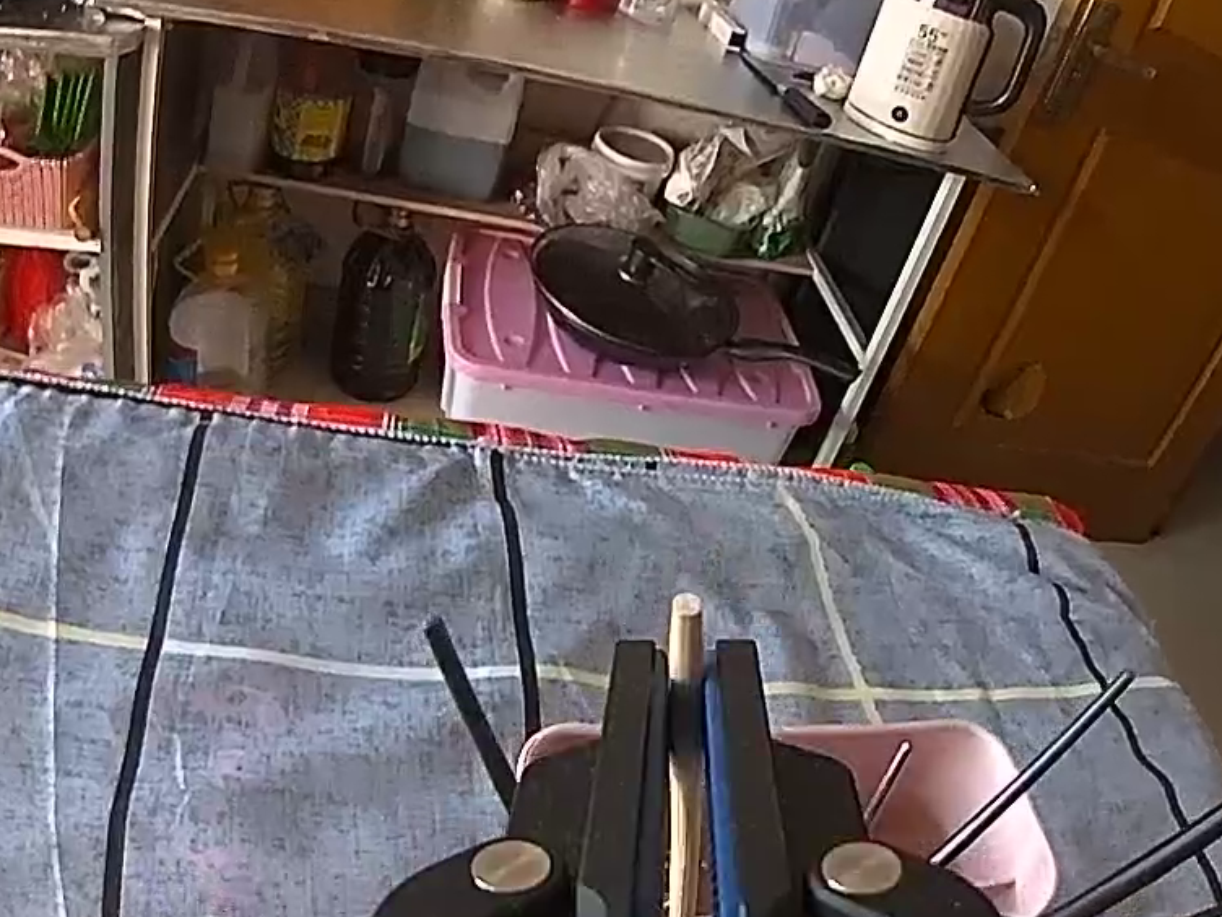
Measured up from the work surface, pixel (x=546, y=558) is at 0 centimetres.
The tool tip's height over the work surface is 25 centimetres.
